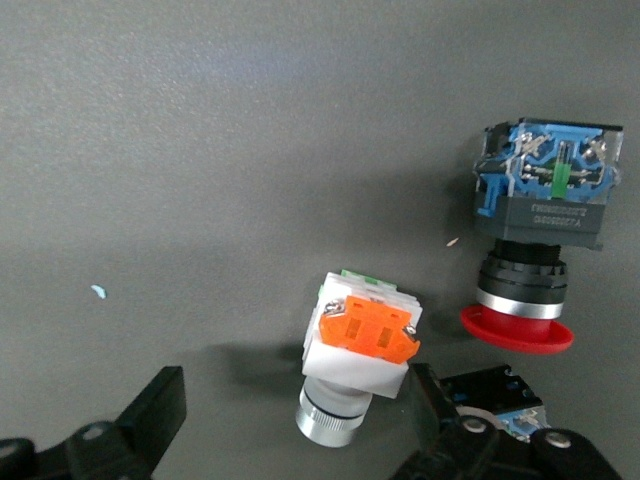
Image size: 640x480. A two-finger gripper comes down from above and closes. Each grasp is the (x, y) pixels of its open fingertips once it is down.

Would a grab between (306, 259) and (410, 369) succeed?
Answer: Yes

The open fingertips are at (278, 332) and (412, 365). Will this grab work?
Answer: Yes

